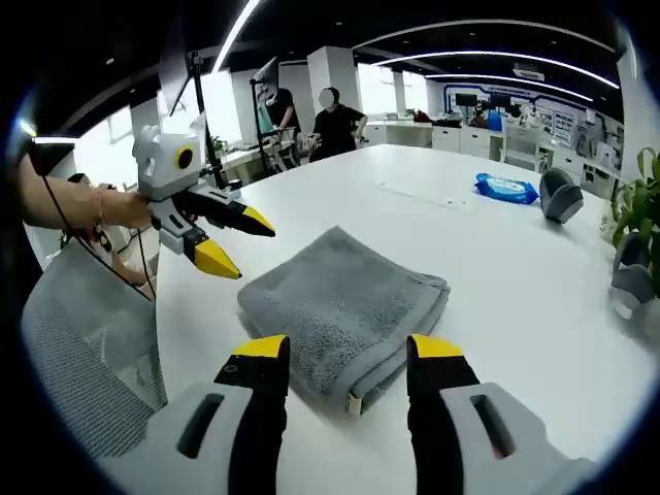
In the comparison between the spot at (515, 308) and the spot at (388, 229), the closer to the camera is the spot at (515, 308).
Seen from the camera, the spot at (390, 80) lies at a depth of 4.956m.
In this image, the depth of the spot at (451, 339) is roughly 0.182m.
